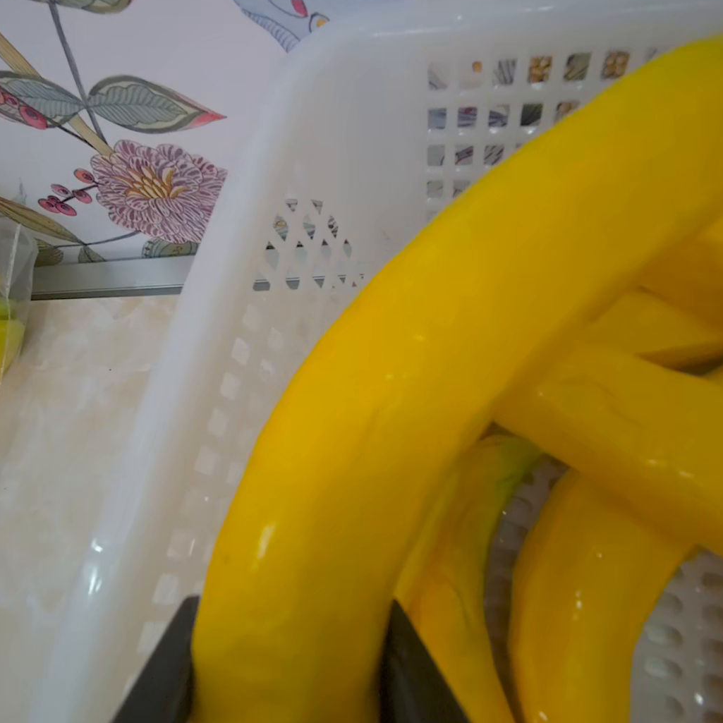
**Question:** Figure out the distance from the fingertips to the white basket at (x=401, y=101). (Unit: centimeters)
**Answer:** 15.6 centimeters

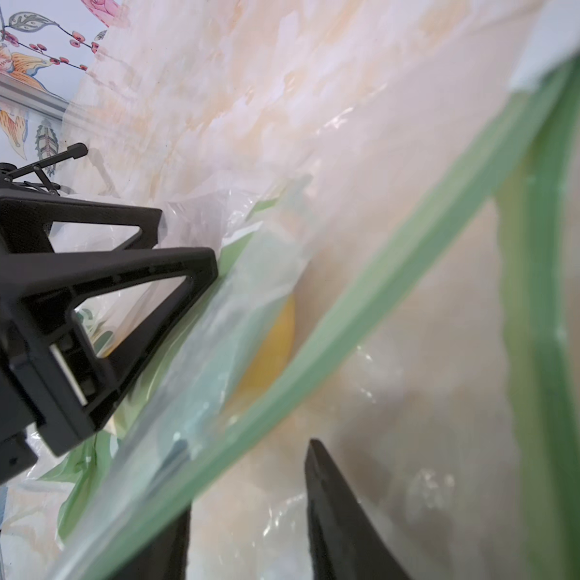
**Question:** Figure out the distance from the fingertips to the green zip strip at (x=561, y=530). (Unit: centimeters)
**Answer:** 6.8 centimeters

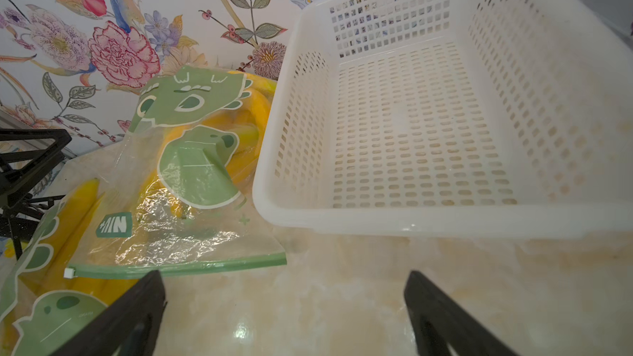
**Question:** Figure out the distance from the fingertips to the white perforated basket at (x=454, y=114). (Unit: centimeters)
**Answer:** 28.9 centimeters

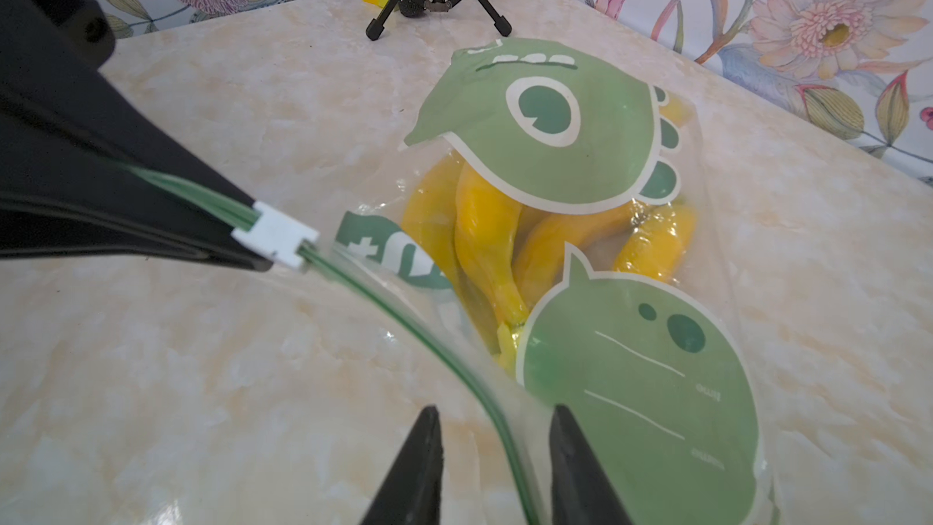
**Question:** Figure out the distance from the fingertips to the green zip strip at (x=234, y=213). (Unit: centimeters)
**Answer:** 7.6 centimeters

